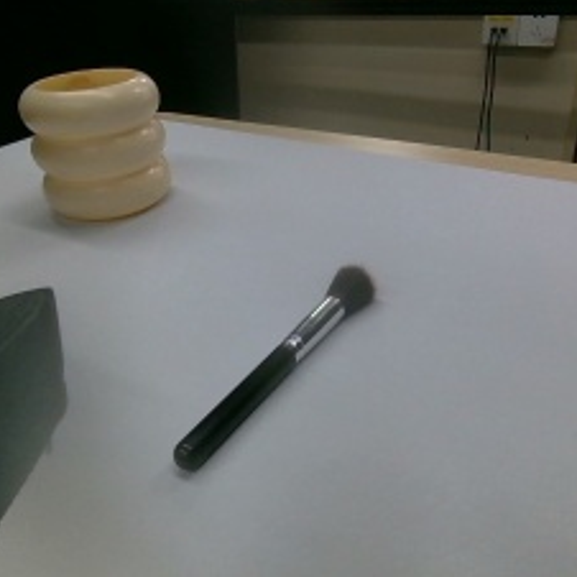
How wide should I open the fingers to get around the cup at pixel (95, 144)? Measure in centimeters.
9.7cm, roughly.
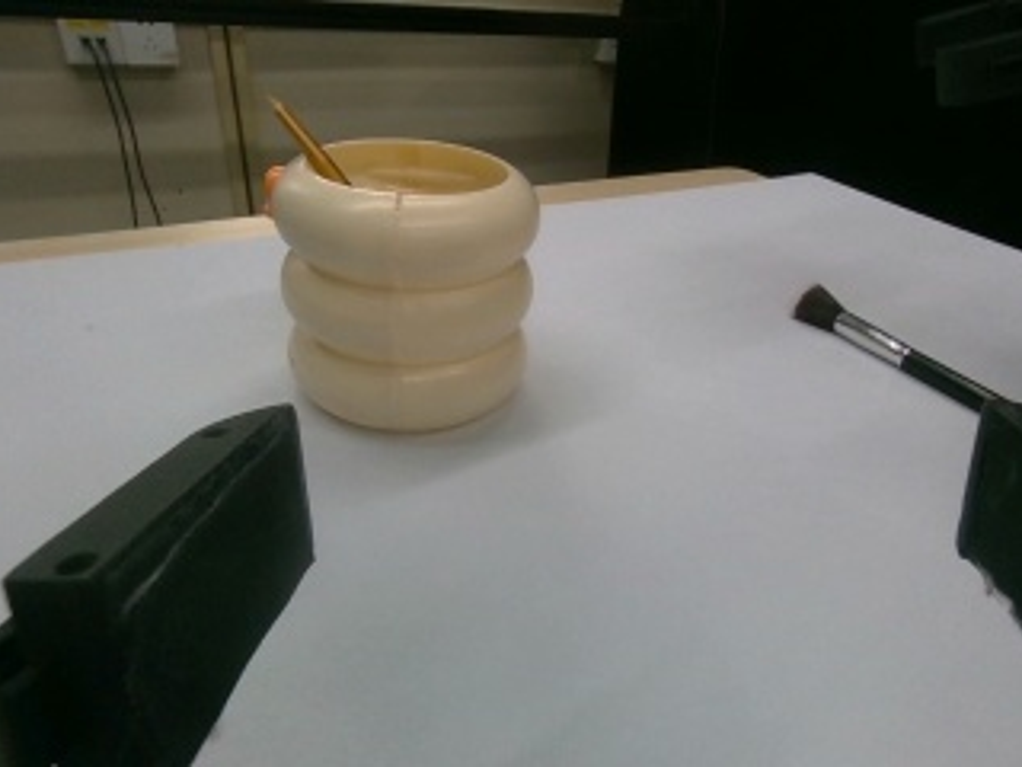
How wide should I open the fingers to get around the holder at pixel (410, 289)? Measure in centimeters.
9.5cm, roughly.
